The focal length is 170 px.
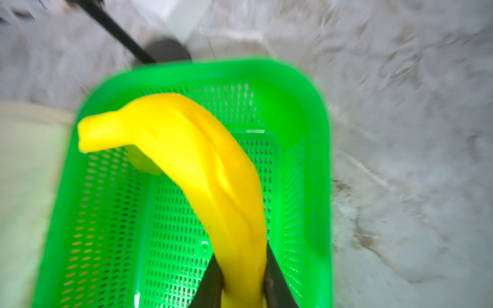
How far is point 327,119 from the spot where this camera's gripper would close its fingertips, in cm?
11.0

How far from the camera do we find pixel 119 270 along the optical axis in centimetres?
22.6

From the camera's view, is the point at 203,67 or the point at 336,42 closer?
the point at 203,67

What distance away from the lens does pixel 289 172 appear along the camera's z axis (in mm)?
194

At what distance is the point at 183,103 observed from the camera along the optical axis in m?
0.069

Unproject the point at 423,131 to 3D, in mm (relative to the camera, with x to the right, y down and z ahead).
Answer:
(211, -23, 201)

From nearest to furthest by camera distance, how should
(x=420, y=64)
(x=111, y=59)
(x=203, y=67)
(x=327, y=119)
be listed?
(x=327, y=119) < (x=203, y=67) < (x=420, y=64) < (x=111, y=59)

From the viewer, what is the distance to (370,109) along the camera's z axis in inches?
8.56

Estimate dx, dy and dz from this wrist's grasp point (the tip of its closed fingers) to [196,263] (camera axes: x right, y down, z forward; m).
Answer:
(-0.061, 0.088, 0.136)

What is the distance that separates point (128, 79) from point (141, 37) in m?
0.198

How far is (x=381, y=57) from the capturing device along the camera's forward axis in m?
0.225

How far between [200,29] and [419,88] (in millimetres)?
328

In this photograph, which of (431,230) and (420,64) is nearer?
(431,230)

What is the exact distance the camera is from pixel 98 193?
0.203 meters

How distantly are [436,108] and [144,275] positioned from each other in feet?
1.388

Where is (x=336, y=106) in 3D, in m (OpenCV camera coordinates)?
(0.124, -0.057, 0.227)

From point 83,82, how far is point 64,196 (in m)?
0.274

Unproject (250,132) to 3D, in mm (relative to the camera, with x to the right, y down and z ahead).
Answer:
(10, -26, 238)

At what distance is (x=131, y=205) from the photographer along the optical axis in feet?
0.791

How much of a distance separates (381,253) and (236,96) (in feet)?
0.748

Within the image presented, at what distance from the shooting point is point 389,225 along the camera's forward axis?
0.193 metres

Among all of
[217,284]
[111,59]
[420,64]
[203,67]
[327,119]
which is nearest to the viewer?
[217,284]

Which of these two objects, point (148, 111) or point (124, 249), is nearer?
point (148, 111)

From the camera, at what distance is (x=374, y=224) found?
19.6 cm

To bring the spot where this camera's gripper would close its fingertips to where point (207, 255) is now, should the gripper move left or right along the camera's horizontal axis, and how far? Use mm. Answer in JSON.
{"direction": "left", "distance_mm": 46}

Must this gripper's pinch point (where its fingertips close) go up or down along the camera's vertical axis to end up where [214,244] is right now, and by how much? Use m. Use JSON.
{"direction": "up", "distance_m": 0.019}

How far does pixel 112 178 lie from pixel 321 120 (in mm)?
250
